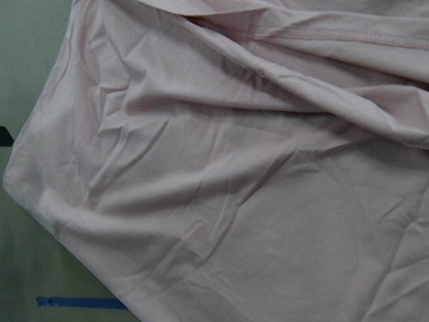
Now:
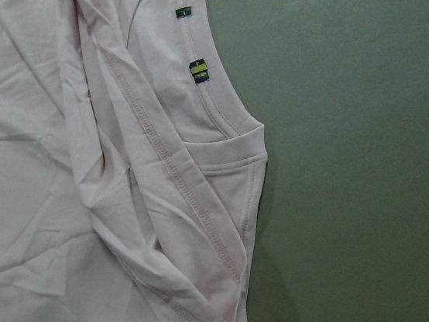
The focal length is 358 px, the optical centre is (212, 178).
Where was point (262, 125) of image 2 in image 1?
out of view
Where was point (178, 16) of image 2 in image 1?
out of view
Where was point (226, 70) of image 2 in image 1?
out of view
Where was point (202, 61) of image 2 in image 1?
out of view
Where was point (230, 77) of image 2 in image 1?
out of view
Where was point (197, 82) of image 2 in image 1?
out of view
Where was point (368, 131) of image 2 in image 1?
out of view
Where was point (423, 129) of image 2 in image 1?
out of view
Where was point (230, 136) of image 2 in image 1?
out of view
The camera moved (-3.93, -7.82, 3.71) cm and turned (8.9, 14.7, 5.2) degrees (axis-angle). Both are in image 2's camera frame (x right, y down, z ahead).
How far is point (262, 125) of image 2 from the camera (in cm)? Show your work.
In image 1: out of view, so can't triangulate
Depth by eye ≈ 24.7 cm
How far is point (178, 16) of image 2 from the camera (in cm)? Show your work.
In image 1: out of view, so can't triangulate
Depth by eye ≈ 27.4 cm
